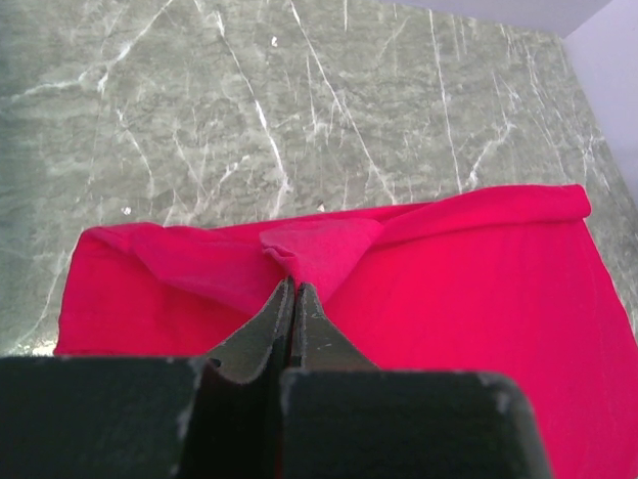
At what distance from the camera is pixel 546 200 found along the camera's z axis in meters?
0.539

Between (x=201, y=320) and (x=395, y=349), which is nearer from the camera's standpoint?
(x=201, y=320)

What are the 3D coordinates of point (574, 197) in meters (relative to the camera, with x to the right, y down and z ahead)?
(0.362, -0.060, 0.568)

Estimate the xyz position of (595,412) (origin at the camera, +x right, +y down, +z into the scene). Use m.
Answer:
(0.329, 0.206, 0.472)

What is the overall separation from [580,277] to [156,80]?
57.1 centimetres

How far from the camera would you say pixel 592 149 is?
67.4cm

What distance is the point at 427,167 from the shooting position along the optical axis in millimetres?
485

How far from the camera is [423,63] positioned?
545mm

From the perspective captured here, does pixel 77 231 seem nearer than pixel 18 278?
No

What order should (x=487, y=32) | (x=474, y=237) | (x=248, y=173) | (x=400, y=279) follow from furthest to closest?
1. (x=487, y=32)
2. (x=474, y=237)
3. (x=400, y=279)
4. (x=248, y=173)

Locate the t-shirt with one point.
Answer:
(325, 245)

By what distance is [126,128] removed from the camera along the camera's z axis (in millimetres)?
341

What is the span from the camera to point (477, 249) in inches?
18.68

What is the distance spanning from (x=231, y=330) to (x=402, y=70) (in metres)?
0.400

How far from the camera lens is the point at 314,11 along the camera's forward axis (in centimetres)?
48.5

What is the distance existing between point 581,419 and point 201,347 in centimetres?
44.2

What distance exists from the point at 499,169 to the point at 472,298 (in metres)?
0.202

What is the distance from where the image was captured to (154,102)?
359 millimetres
